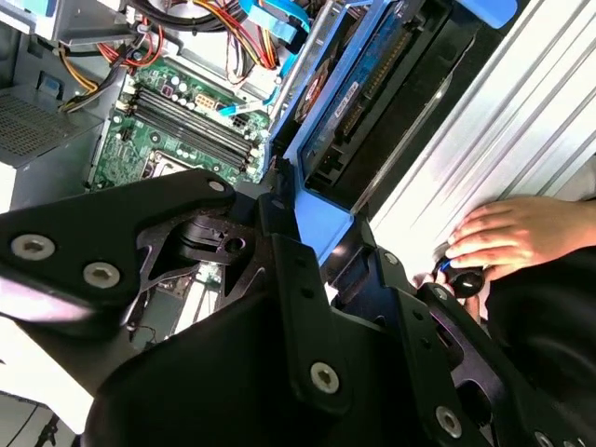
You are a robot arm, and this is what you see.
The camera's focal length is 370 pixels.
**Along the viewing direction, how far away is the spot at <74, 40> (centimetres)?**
Close to 25 cm.

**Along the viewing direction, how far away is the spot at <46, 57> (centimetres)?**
Close to 38 cm.

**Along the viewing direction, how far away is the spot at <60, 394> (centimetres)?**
Close to 6 cm.

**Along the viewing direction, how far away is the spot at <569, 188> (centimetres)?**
Close to 48 cm.

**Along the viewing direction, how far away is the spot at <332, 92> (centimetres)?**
Close to 15 cm.

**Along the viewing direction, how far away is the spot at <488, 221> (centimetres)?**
Close to 45 cm.

